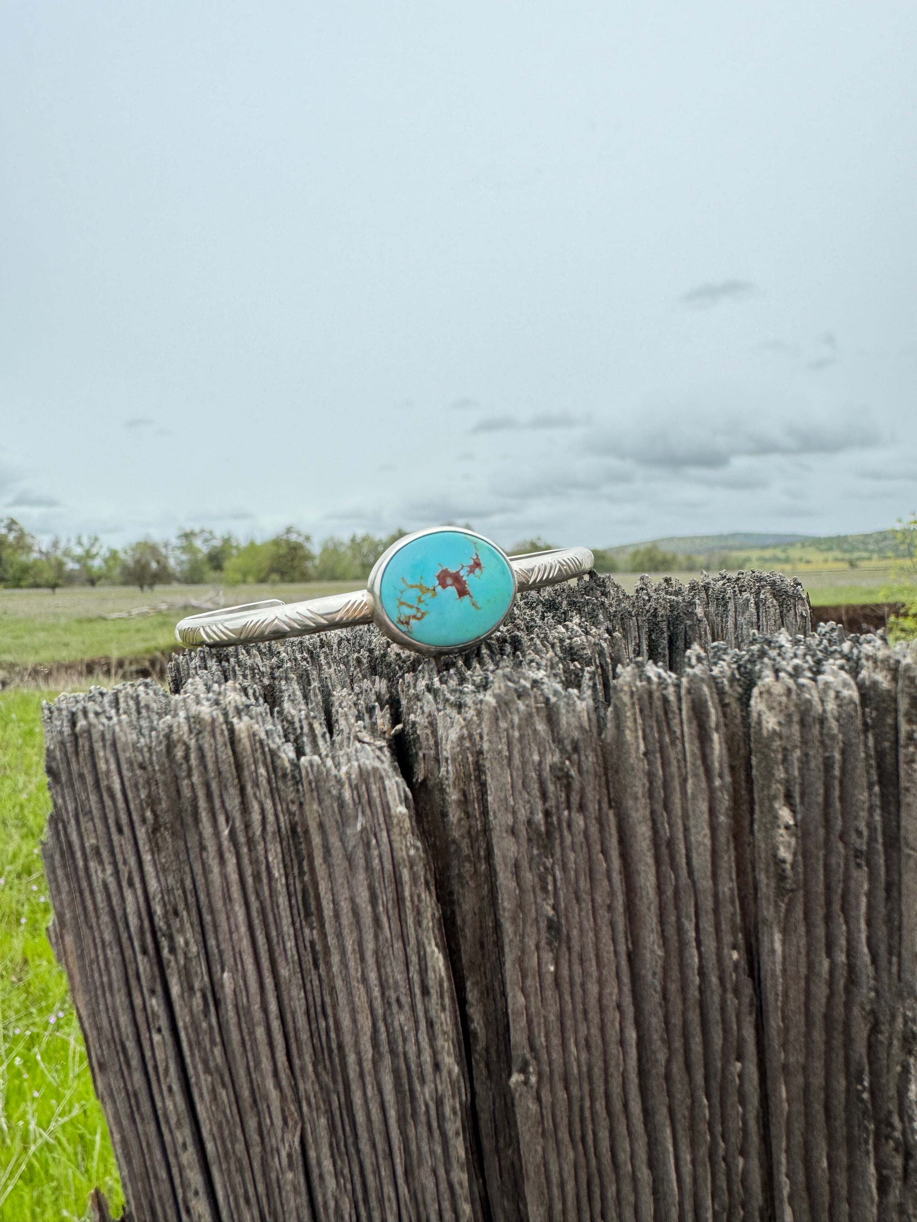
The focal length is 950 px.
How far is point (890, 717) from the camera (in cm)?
9.0
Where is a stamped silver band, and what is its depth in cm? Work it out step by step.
Pixel: (355, 605)
Edge pixels: (175, 634), (589, 561)
Apparent span = √((589 − 175)² + (634 − 561)²) = 420 px
True span ≈ 6.5 cm
Distance = focal length × true span / apparent span = 950 × 6.5 / 420 = 14.7 cm
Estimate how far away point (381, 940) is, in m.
0.098
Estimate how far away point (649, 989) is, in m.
0.096
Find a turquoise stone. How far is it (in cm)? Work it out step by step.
Pixel: (446, 588)
Edge pixels: (380, 596), (512, 581)
Apparent span = √((512 − 380)² + (596 − 581)²) = 133 px
True span ≈ 1.9 cm
Distance = focal length × true span / apparent span = 950 × 1.9 / 133 = 13.6 cm
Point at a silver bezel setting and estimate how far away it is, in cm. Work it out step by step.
Pixel: (394, 627)
Edge pixels: (373, 617), (509, 561)
Apparent span = √((509 − 373)² + (617 − 561)²) = 147 px
True span ≈ 2.1 cm
Distance = focal length × true span / apparent span = 950 × 2.1 / 147 = 13.6 cm
